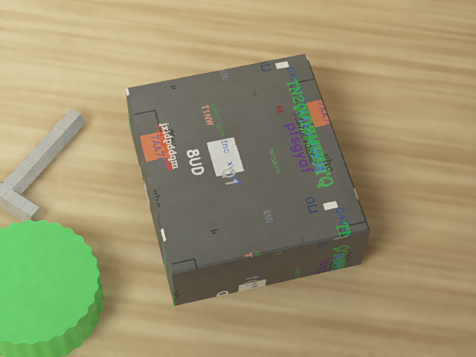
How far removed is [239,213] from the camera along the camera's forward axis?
1.347ft

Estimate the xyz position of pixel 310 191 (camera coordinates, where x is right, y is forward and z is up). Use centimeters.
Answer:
(2.7, 41.6, -0.5)

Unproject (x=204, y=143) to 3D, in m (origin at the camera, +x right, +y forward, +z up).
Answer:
(-0.013, 0.426, 0.013)

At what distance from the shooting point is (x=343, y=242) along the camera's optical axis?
0.412 metres

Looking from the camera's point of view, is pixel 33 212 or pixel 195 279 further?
pixel 33 212

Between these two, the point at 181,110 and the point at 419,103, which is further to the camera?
the point at 419,103

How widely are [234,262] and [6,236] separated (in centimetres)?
8.7

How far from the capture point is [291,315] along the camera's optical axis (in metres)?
0.421

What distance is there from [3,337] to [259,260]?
0.096 meters

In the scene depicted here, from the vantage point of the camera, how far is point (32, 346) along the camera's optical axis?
0.395 meters

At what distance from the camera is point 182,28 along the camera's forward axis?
0.492m

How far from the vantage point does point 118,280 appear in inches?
16.82

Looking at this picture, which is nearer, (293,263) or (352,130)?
(293,263)

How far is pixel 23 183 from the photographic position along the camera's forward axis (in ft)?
1.447

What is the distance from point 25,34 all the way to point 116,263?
121 mm

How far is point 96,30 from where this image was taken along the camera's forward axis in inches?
19.29

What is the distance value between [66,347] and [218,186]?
0.081 m
